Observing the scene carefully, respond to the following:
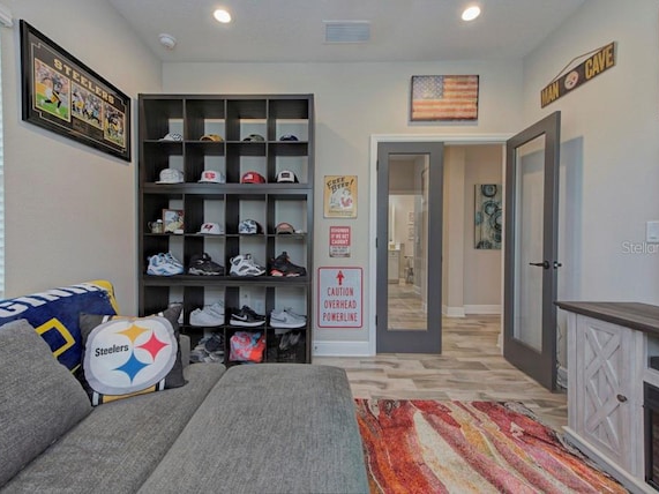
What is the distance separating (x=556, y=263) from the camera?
2273 millimetres

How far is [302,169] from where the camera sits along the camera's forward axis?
293 cm

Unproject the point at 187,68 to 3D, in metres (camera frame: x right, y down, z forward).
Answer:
(-1.35, -1.69, 2.92)

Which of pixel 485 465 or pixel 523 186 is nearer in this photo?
pixel 485 465

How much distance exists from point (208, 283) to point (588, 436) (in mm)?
2566

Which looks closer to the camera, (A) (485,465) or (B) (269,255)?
(A) (485,465)

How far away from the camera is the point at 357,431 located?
107 cm

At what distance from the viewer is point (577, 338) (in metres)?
1.69

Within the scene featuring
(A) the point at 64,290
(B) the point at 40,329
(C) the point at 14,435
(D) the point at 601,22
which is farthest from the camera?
(D) the point at 601,22

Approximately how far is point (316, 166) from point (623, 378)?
249 cm

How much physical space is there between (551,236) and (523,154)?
0.89 meters

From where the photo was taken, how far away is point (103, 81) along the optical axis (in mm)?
2098

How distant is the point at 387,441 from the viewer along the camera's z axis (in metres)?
1.70

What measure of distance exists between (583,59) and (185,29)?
9.86 ft

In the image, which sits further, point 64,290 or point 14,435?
point 64,290

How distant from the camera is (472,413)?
6.56 feet

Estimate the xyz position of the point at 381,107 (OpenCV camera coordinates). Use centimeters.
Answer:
(49, -132, 297)

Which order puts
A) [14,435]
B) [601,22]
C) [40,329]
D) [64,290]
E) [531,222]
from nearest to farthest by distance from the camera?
[14,435], [40,329], [64,290], [601,22], [531,222]

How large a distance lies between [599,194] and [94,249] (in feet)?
11.2

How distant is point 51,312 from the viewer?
50.0 inches

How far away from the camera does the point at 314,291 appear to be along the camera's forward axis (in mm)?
2956

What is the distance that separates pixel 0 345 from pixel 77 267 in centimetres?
111

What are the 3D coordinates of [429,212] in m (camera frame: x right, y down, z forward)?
(0.95, -0.32, 3.00)
